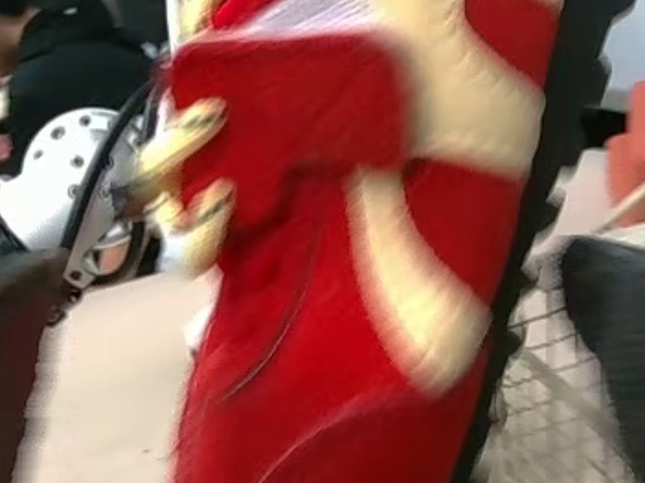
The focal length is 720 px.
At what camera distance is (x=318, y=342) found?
0.330ft

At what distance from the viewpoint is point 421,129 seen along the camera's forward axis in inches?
3.70

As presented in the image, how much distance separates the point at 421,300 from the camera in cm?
9.9

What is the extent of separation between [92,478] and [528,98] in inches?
15.09

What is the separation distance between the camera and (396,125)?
93mm

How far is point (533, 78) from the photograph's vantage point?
0.325 ft

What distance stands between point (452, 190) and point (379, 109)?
0.015 meters

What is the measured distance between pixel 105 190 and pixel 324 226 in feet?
0.714

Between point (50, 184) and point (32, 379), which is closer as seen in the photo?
point (32, 379)

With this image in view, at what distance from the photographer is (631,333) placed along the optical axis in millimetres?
90

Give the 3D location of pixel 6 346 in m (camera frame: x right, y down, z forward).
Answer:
(-0.036, 0.012, 0.080)

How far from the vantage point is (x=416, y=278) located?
3.90 inches

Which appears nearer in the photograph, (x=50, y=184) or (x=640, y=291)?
(x=640, y=291)

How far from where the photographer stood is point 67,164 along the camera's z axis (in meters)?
0.298

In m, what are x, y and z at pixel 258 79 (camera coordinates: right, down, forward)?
(-0.009, -0.021, 0.093)

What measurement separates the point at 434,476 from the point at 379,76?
58 mm

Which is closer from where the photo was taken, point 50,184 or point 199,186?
point 199,186

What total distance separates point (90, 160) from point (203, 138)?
0.711 feet

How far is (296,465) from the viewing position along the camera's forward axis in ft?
0.345

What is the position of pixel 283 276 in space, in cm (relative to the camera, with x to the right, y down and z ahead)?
(-0.6, 0.5, 10.1)

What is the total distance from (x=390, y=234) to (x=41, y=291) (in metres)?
0.047
